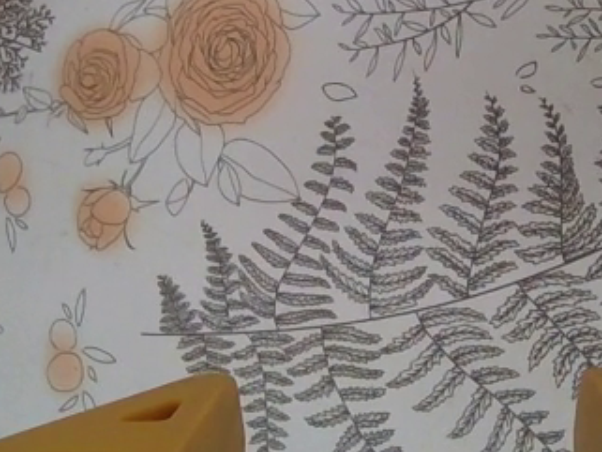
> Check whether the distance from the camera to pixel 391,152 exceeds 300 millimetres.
No
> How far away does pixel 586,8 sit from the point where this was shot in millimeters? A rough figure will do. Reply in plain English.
From the lens, pixel 586,8 is about 152 millimetres away.
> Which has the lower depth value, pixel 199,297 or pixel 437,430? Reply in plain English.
For pixel 199,297 versus pixel 437,430, closer to the camera is pixel 437,430.
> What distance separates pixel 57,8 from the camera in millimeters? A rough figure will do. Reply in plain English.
Relative to the camera, pixel 57,8 sits at a depth of 222 millimetres.
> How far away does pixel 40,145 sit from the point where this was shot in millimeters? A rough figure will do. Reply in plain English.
Pixel 40,145 has a depth from the camera of 225 millimetres.
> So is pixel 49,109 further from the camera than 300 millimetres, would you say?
No
